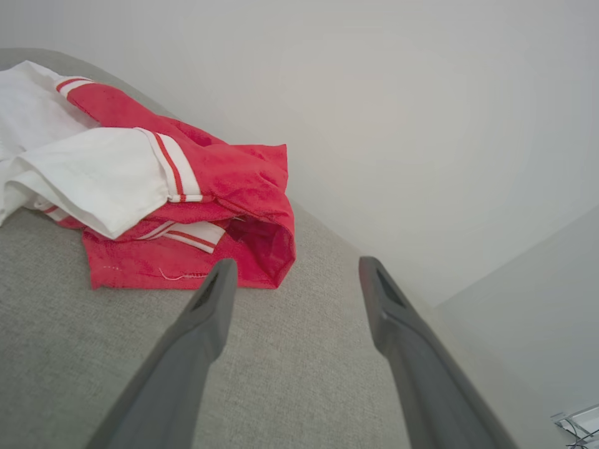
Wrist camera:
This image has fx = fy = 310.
<question>How far away from the viewer does the spot at (564, 154) sit?</question>
<answer>around 584 millimetres</answer>
<question>Which has the lower depth value, the spot at (190, 232) or the spot at (349, 298)?</question>
<answer>the spot at (190, 232)</answer>
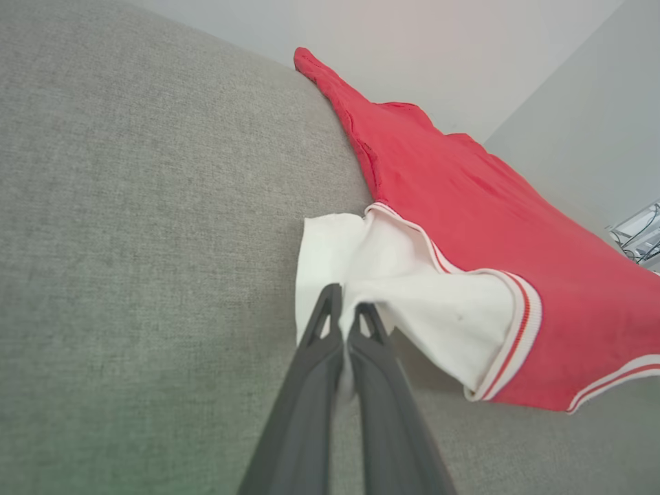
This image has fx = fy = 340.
<question>How far away from the viewer does the spot at (454, 110) sit?</question>
<answer>around 643 millimetres</answer>
<question>Which has the lower depth value, the spot at (38, 150) or the spot at (313, 377)?</question>
<answer>the spot at (313, 377)</answer>
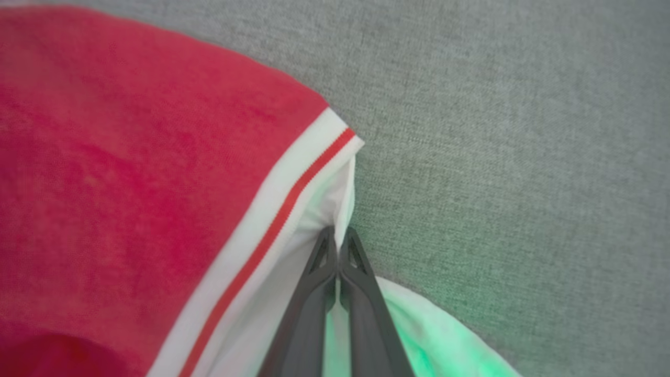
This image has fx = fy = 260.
<question>How far away from the viewer does the spot at (621, 117) sit?</question>
<answer>around 107 millimetres</answer>
